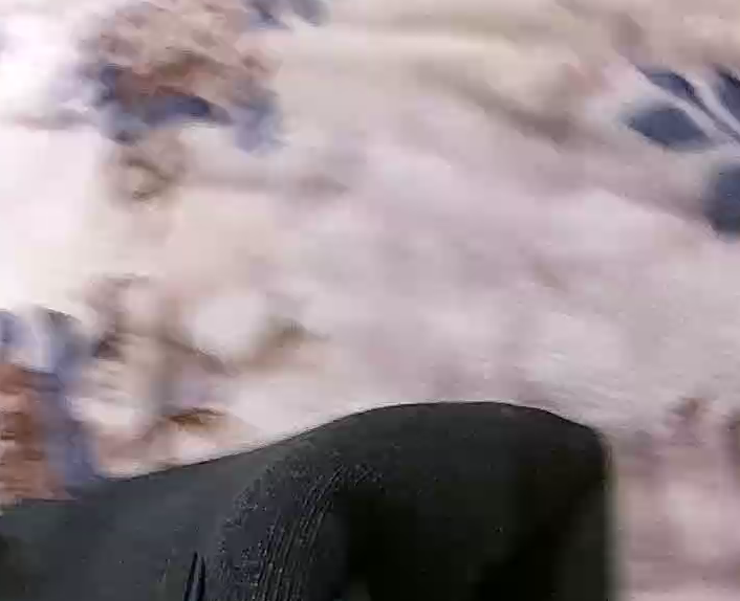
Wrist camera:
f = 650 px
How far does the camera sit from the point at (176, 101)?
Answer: Depth: 344 mm.
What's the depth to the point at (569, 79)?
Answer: That's 224 mm.
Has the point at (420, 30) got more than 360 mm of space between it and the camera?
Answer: Nope
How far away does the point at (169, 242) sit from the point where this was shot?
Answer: Its depth is about 306 mm.
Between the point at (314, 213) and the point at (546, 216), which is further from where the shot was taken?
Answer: I think the point at (314, 213).
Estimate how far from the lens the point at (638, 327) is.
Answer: About 186 mm.
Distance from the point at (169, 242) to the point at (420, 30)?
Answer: 156 mm
